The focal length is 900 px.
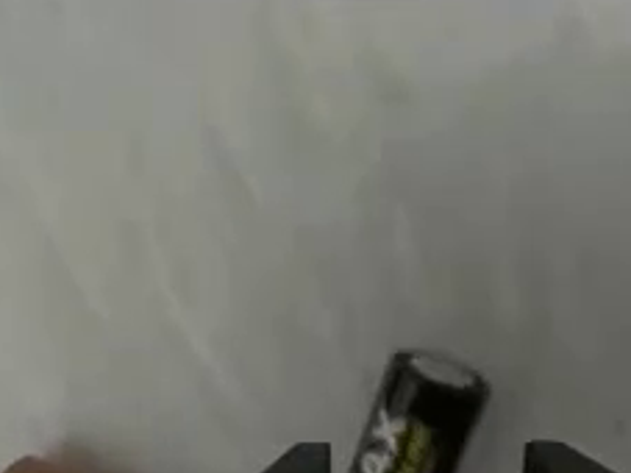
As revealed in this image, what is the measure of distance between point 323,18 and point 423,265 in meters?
0.034

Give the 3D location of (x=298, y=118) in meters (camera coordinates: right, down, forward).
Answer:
(-0.002, -0.015, 0.121)

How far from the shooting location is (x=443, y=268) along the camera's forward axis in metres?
0.118

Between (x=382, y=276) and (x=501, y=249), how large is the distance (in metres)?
0.016

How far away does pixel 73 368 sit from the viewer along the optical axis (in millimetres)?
134

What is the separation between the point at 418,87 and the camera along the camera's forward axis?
0.117 m

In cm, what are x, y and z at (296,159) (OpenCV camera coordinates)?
(-0.3, -1.0, 12.2)

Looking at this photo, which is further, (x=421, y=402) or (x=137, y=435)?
(x=137, y=435)

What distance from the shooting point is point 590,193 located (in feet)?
0.367

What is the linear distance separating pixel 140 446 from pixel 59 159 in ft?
0.142

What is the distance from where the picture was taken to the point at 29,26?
0.430 feet

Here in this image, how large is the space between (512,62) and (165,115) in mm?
47

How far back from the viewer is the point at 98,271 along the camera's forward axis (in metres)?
0.132

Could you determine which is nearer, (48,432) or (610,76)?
(610,76)

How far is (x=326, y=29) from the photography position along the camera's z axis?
119mm

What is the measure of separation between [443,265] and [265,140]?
0.029 metres

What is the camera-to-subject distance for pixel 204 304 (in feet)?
0.418

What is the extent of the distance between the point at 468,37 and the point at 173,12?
40 millimetres

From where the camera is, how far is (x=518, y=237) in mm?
115

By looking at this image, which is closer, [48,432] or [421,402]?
[421,402]

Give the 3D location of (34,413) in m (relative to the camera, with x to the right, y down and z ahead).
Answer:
(-0.043, 0.027, 0.137)
